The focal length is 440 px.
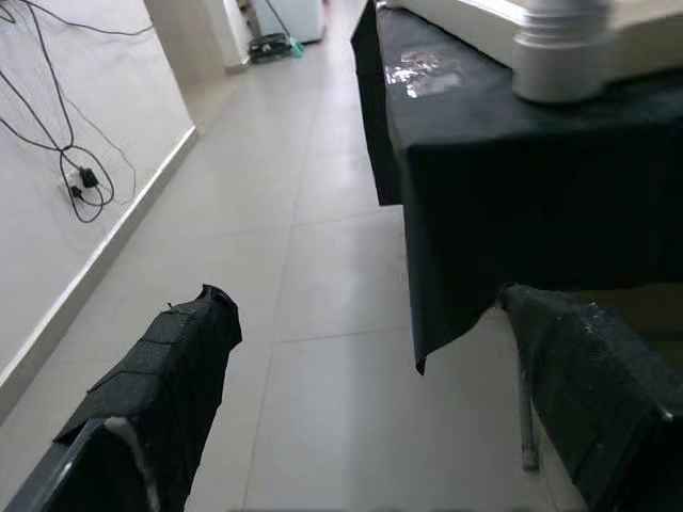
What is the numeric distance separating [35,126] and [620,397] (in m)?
1.532

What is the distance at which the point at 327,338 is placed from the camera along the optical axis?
42.06 inches

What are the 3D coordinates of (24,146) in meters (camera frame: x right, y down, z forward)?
(-0.859, -0.295, 1.200)

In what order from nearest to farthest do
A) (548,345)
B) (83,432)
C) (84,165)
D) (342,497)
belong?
1. (83,432)
2. (548,345)
3. (342,497)
4. (84,165)

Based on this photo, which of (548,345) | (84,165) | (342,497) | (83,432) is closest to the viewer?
(83,432)

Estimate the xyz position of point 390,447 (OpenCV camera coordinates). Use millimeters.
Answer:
(100, 377, 848)

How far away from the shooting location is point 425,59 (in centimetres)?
43.8

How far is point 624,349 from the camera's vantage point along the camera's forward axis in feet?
0.227

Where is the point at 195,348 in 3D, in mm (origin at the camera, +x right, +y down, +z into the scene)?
(-27, 18, 82)

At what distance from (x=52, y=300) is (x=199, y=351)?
1.403 m

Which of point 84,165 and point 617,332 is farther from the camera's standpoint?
point 84,165

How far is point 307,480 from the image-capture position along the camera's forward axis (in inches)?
32.87

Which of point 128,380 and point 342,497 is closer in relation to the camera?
point 128,380

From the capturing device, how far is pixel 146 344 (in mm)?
80

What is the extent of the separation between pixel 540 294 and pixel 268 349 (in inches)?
40.44

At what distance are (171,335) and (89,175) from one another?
1564 millimetres

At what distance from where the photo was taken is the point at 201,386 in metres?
0.083

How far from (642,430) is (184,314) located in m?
0.081

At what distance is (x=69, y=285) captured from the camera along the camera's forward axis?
4.295 ft

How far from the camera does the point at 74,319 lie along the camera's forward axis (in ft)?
4.227

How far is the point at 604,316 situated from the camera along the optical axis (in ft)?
0.252

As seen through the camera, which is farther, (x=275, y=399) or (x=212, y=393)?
(x=275, y=399)

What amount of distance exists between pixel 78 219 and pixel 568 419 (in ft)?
5.103
